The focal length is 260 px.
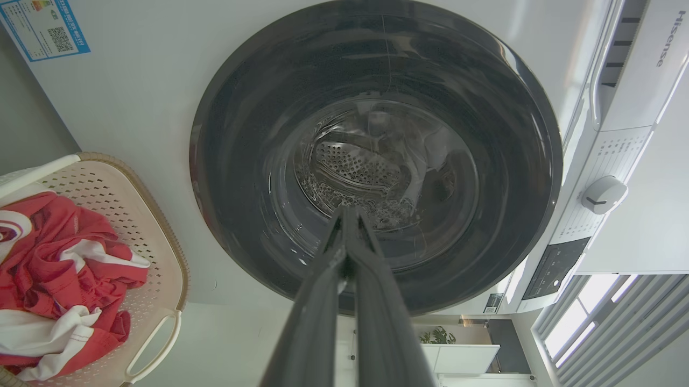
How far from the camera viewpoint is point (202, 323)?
2.453 ft

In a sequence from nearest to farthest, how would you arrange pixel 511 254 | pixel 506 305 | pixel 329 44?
pixel 329 44 → pixel 511 254 → pixel 506 305

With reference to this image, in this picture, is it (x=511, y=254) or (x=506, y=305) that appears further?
(x=506, y=305)

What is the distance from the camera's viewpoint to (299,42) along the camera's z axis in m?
0.266

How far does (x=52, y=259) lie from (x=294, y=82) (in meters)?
0.381

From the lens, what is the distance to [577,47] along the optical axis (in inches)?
10.21

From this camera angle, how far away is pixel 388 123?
342 millimetres

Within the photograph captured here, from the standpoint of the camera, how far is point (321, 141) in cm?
37.7

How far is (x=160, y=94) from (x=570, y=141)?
51.8cm

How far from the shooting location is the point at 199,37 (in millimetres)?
284

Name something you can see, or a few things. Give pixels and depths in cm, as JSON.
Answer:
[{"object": "basket", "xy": [155, 226], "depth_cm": 39.9}]

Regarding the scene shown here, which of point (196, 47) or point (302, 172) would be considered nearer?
point (196, 47)

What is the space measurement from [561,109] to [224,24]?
1.286 ft

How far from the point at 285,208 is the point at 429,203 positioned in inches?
8.81

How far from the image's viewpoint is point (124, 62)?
30.3 centimetres

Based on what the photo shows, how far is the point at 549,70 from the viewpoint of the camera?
0.273 meters

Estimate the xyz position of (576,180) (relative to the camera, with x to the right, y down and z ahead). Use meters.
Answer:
(0.320, -0.035, 0.352)

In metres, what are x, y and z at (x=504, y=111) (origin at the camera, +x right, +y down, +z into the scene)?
(0.169, -0.100, 0.275)
